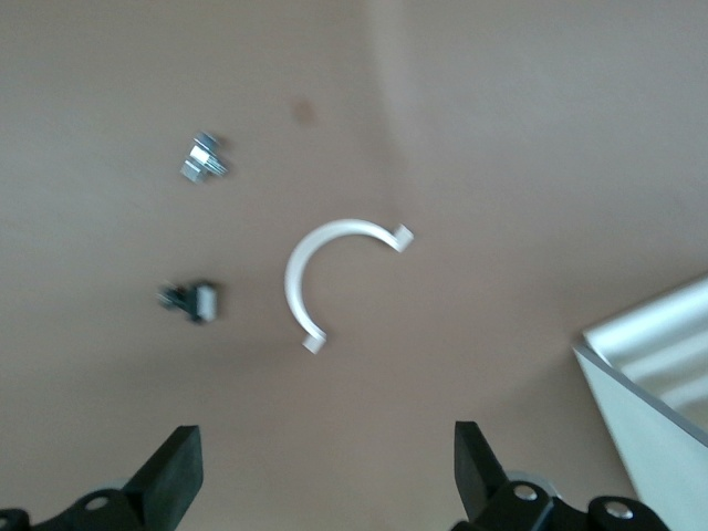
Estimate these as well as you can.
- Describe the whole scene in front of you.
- A white, C-shaped curved piece lies near the middle of a plain, brownish surface, with two small objects to its left, one shiny and silvery and the other dark with a pale end. Part of a pale, open-topped container shows at the right edge. Your two black gripper fingers reach in from the bottom of the view.
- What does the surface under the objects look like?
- Plain, smooth and brownish-beige
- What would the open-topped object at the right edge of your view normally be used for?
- Holding or storing things
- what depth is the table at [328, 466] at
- It's 608 mm away.
